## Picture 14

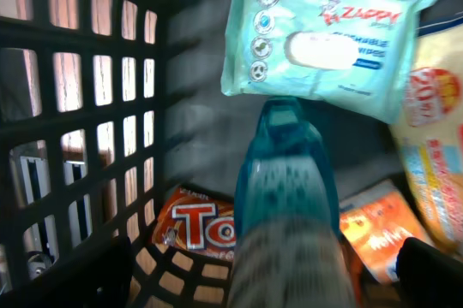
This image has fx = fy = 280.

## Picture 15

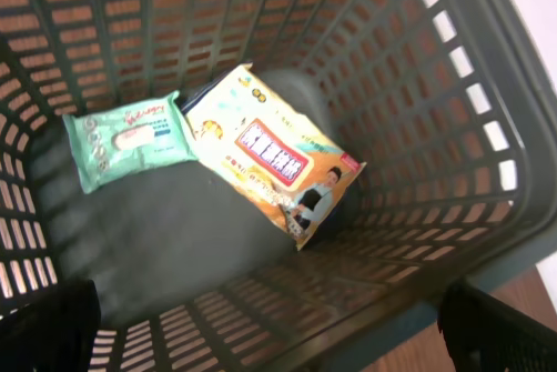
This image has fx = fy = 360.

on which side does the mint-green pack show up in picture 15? left
